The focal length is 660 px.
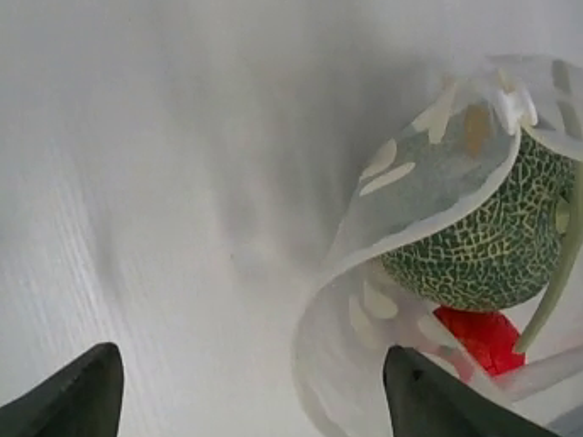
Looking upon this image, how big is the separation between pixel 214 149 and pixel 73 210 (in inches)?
3.38

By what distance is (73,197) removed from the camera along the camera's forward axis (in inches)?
13.25

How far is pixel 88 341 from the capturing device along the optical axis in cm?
34.4

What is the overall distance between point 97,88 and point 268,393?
205mm

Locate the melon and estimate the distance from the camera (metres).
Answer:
[482, 224], 0.322 metres

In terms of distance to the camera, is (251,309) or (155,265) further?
(251,309)

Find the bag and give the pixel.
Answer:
(400, 314)

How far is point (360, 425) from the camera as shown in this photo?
443mm

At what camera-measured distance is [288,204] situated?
15.88 inches

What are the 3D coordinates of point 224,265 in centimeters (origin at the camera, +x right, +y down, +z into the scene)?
(-3.9, 2.7, 38.3)

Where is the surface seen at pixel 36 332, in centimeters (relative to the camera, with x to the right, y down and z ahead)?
(-13.1, 5.9, 33.0)

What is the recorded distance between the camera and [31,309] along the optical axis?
1.075ft

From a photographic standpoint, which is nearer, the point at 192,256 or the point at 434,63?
the point at 192,256

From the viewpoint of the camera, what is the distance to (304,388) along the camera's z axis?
0.417m

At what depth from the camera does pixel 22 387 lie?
0.328 meters

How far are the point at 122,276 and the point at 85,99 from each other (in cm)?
9.4

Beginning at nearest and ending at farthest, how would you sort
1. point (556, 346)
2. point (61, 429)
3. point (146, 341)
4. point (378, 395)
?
point (61, 429)
point (146, 341)
point (378, 395)
point (556, 346)

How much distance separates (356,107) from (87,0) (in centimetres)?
17.2

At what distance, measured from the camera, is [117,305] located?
35.1 cm
